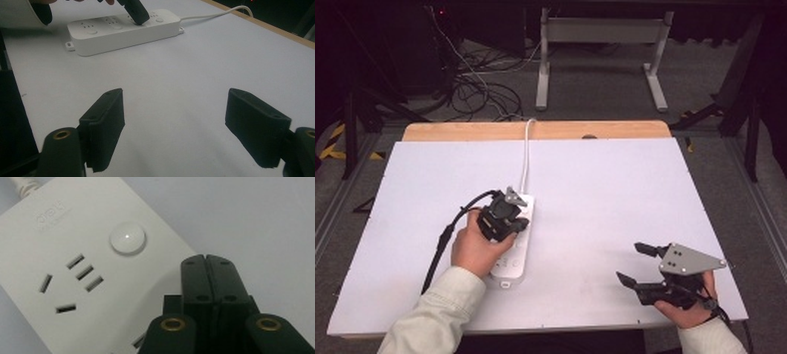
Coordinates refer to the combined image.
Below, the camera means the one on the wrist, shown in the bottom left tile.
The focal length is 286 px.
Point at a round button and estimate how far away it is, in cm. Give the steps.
Pixel: (127, 239)
Endpoints: (109, 239), (147, 239)
Apparent span = 147 - 109 = 38 px
Physical span ~ 1.5 cm
Depth = focal length * physical span / apparent span = 286 * 1.5 / 38 = 11.3 cm
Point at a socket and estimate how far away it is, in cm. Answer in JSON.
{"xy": [69, 278], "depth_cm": 11.2}
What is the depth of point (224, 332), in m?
0.082
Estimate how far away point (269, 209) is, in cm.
15.7
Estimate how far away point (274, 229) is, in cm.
15.3
